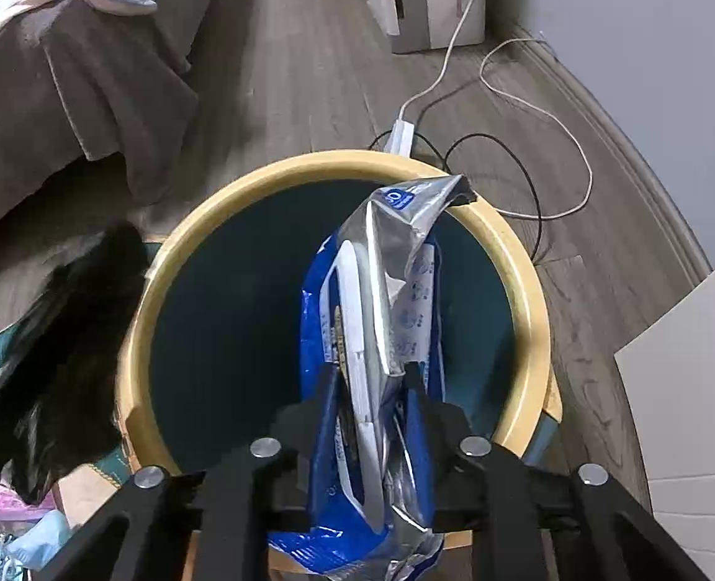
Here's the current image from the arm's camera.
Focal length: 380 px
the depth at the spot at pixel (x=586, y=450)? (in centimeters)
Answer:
35.8 centimeters, roughly.
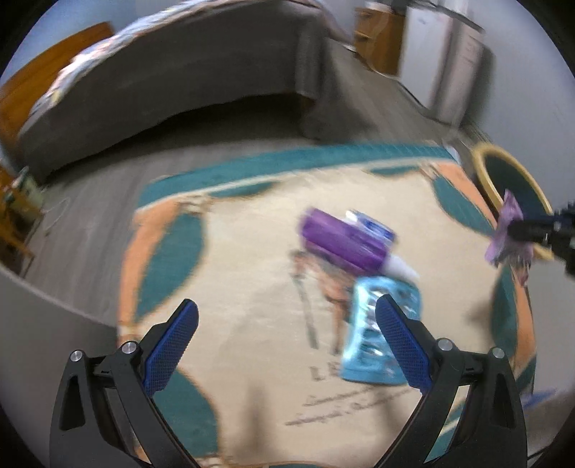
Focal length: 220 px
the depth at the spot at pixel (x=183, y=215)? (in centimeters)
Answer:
24.6 centimeters, roughly.
